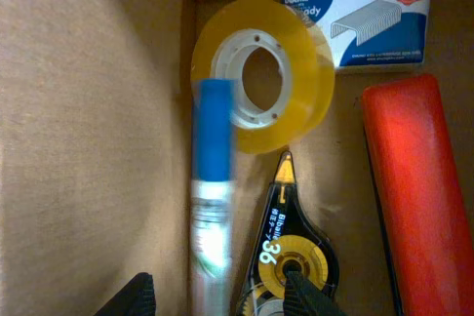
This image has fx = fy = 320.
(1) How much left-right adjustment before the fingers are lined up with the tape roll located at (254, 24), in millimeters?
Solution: 12 millimeters right
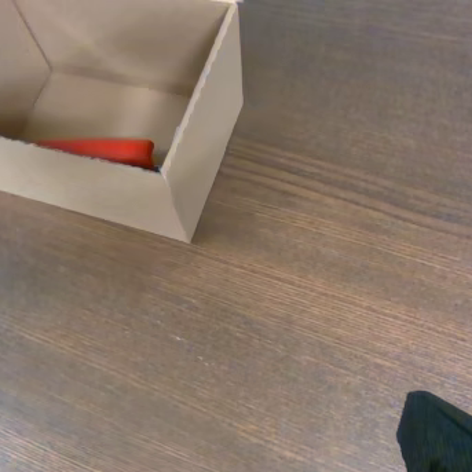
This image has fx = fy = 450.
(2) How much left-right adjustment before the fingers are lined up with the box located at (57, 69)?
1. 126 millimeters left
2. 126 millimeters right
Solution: 1.
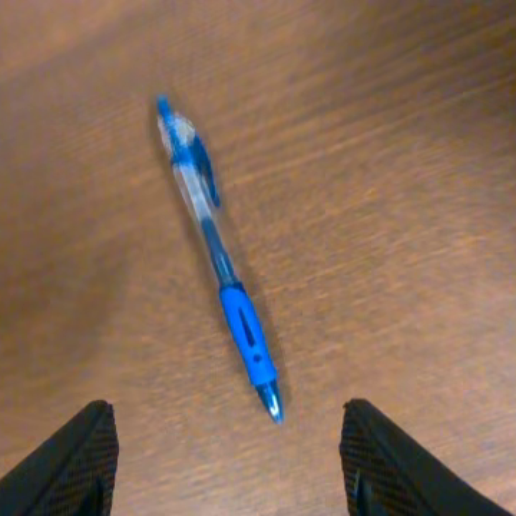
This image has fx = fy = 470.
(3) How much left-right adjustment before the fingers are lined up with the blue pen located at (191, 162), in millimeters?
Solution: 18 millimeters left
